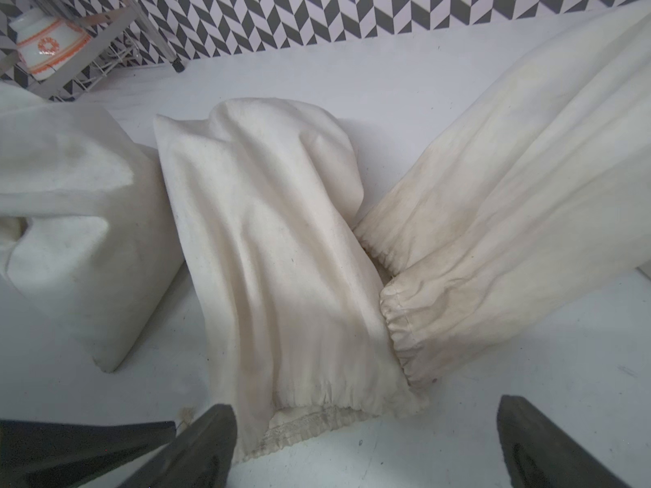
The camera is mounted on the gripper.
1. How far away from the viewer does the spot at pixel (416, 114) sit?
About 26.4 centimeters.
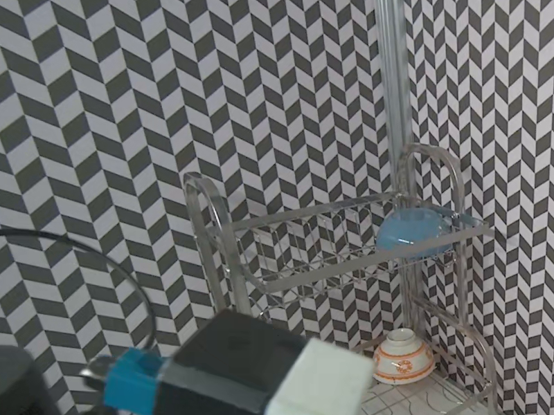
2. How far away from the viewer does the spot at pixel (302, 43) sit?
About 74.5 centimeters.
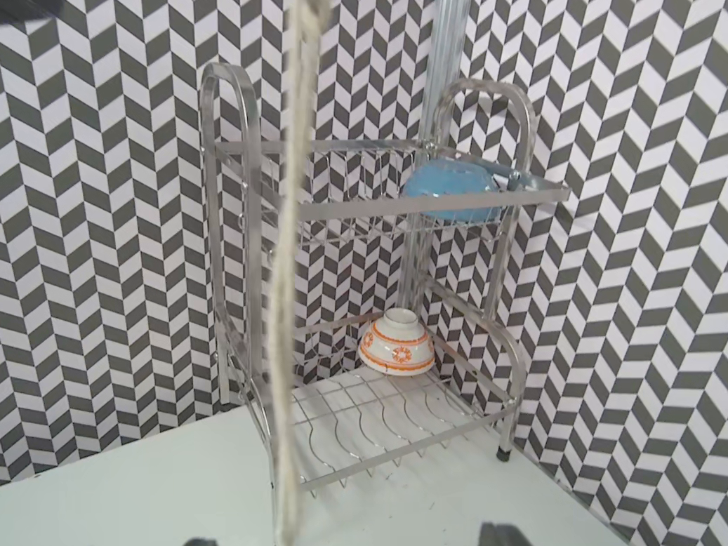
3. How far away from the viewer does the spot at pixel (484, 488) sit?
About 60.9 centimeters.
